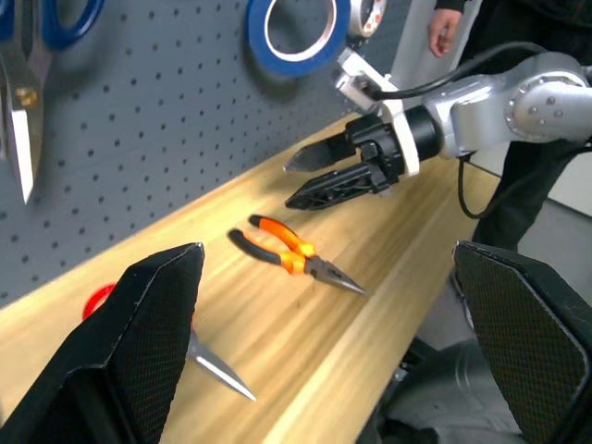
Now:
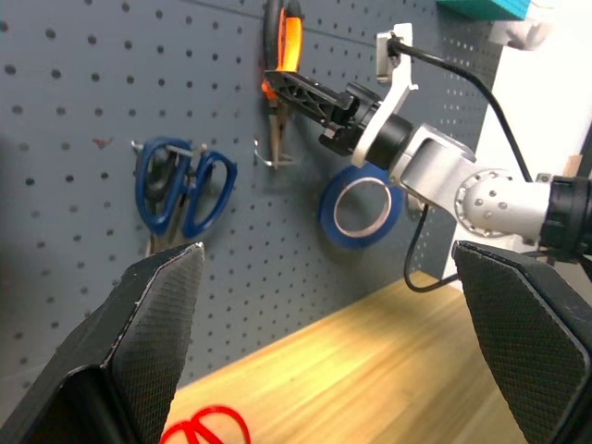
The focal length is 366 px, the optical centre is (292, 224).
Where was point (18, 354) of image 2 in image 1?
out of view
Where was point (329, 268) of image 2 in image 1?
[261, 106]
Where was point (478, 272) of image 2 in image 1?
on the gripper
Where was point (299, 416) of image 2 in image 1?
[240, 265]
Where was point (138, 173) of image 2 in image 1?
out of view
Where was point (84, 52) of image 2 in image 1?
out of view
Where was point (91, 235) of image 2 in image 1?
out of view
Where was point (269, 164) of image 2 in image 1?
out of view
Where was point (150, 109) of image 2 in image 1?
out of view
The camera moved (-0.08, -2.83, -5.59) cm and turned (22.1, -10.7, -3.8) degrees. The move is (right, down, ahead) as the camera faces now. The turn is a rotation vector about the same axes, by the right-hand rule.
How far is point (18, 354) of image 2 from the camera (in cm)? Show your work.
Same point in image 1: out of view, so can't triangulate
Depth ≈ 28.5 cm
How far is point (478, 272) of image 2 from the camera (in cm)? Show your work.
Same point in image 1: it moves with the camera, so can't triangulate
Depth ≈ 9.1 cm
